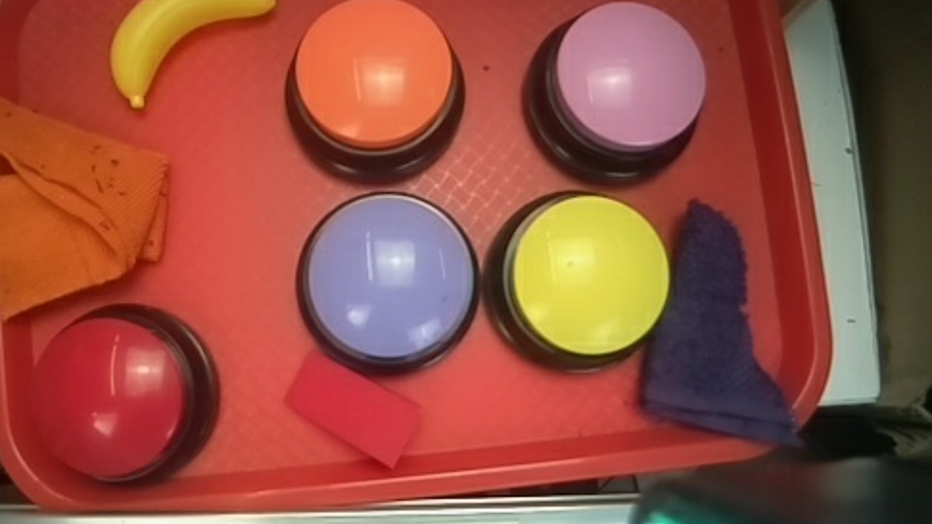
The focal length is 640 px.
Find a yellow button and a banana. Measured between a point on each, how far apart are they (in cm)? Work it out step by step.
Yellow button: at (589, 275), depth ≈ 27.4 cm
Banana: at (185, 25), depth ≈ 29.8 cm
Gap across the image ≈ 22.4 cm
Depth gap = 29.8 - 27.4 = 2.4 cm
Distance = √(gap across the image² + depth gap²) = √(22.4² + 2.4²) = 22.5 cm
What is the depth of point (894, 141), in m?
0.30
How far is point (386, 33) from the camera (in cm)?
27.7
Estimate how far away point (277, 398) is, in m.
0.30
